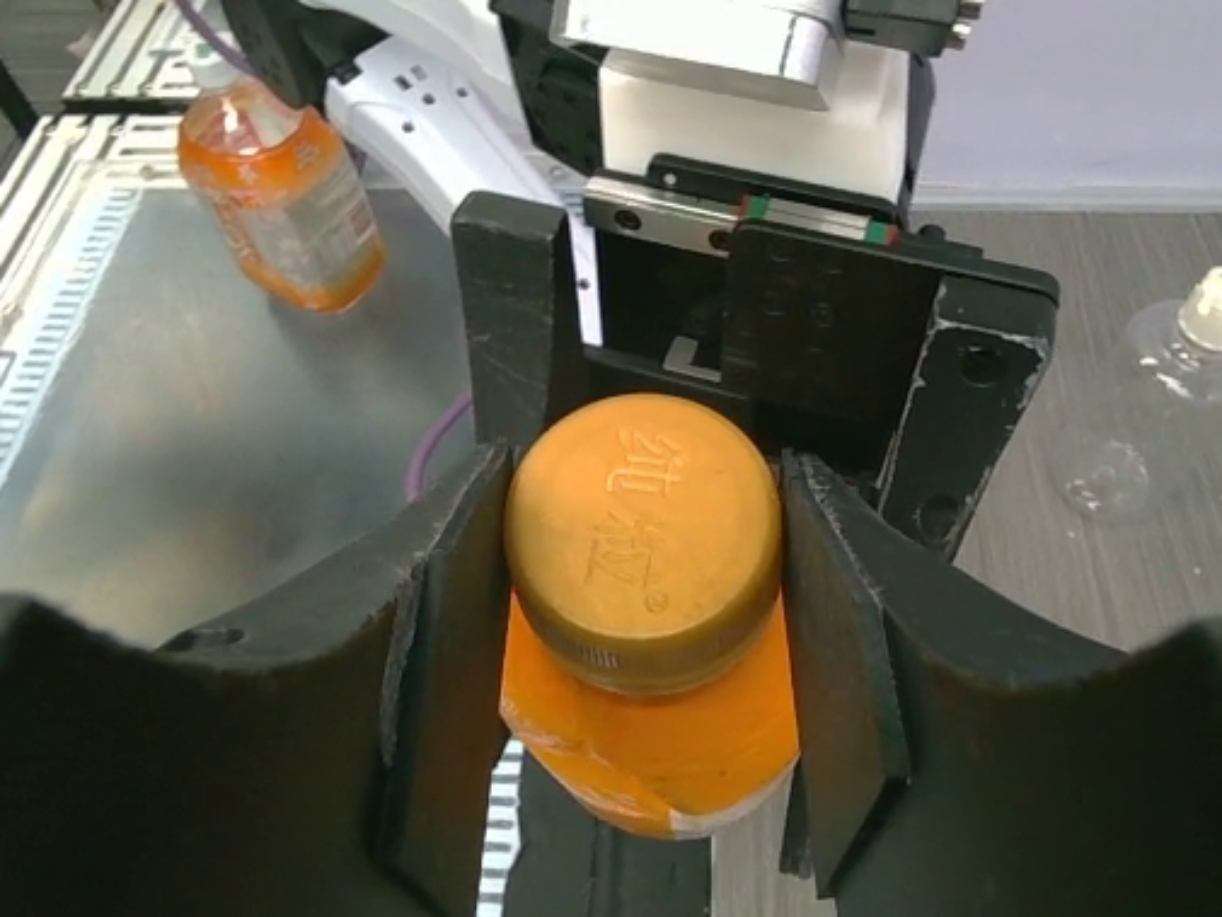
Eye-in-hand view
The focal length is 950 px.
Hey, how wide's the cap at (642,516)?
Looks like 36 mm.
What depth would a depth sensor at the camera report for the bottle at (274,175)?
Roughly 566 mm from the viewpoint.
